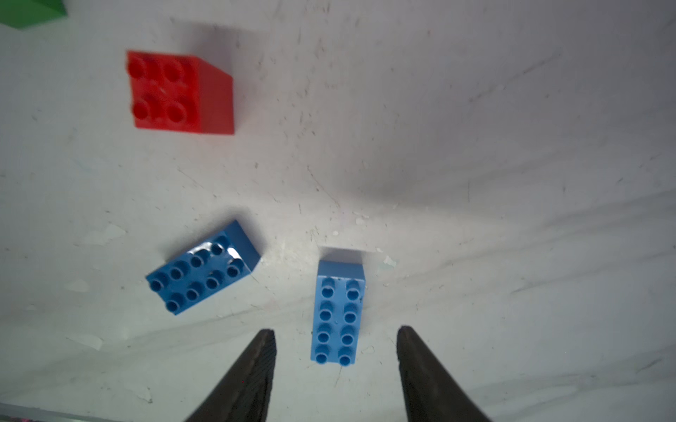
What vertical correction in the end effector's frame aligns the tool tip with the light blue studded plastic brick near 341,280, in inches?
0.8 in down.
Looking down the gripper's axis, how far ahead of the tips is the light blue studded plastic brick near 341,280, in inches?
2.2 in.
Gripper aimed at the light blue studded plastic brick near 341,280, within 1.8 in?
Yep.
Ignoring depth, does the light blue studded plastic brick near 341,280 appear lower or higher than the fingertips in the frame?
Higher.
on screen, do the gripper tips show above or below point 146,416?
Above.
